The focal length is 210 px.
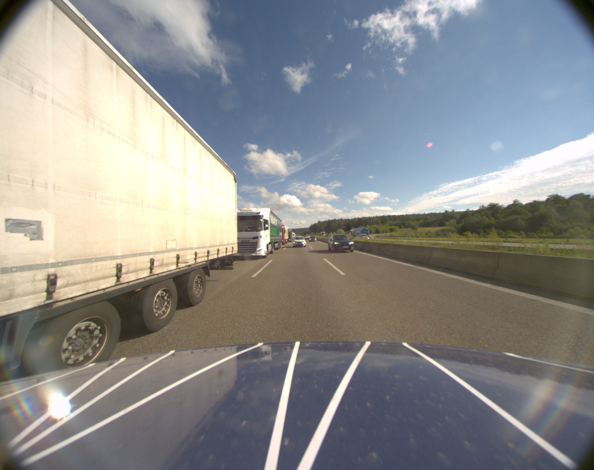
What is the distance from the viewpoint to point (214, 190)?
5.93m

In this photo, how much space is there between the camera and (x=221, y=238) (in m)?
6.37

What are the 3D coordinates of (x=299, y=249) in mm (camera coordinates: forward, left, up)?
(25732, -188, -1478)

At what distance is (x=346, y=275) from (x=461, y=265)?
462 cm

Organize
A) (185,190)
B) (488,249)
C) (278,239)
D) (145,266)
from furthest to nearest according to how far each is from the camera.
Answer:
(278,239), (488,249), (185,190), (145,266)

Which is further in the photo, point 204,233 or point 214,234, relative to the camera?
point 214,234

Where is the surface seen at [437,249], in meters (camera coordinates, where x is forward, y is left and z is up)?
(10.88, -7.29, -0.64)

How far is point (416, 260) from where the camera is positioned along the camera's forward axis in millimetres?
11508

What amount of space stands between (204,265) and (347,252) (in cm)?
1602

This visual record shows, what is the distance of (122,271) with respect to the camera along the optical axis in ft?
9.08

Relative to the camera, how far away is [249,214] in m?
14.7

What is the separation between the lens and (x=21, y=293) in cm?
176

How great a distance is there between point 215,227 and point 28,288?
13.7 ft

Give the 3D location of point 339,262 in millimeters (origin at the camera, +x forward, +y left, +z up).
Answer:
(12550, -2478, -1518)

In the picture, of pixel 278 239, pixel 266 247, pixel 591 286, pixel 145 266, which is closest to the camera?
pixel 145 266

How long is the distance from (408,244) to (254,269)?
10421mm

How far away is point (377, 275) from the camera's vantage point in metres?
8.43

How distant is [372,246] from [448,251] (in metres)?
9.27

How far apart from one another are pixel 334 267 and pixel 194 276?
295 inches

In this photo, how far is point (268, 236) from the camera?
16065 mm

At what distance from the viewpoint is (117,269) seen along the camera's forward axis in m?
2.72

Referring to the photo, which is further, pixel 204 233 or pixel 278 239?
pixel 278 239

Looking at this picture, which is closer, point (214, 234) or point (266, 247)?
point (214, 234)
